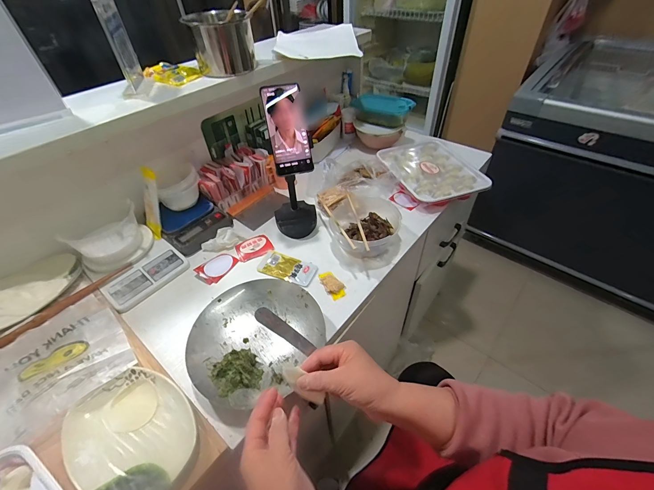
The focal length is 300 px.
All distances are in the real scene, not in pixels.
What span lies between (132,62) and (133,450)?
0.695 meters

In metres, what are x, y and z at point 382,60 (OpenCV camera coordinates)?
(0.338, -1.126, 1.842)

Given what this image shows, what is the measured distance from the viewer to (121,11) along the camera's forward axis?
192.4 cm

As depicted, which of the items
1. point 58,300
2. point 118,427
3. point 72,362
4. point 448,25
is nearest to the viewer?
point 118,427

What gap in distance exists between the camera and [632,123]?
1098mm

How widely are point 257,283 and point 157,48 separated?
2214 mm

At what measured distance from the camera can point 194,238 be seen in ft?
2.301

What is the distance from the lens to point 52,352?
512mm

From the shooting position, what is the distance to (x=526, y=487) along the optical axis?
0.244 m

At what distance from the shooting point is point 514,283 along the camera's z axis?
172.7 centimetres

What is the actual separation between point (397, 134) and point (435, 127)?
0.948 metres

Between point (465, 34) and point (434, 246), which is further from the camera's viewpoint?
point (465, 34)

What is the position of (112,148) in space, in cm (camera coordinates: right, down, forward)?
(-45.7, -20.6, 64.4)

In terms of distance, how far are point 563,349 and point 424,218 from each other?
1.491 meters

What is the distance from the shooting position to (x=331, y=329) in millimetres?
552

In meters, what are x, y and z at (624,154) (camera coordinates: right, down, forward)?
(1.134, -0.346, 1.153)

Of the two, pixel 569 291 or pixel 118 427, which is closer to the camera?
pixel 118 427

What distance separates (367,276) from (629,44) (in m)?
2.083

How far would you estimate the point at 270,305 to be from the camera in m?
0.569

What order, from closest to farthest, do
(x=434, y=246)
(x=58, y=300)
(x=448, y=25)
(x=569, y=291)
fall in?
(x=58, y=300) < (x=434, y=246) < (x=448, y=25) < (x=569, y=291)

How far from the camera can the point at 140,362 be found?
48.9cm

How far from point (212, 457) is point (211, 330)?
191 mm

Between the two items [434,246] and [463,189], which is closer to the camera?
[463,189]
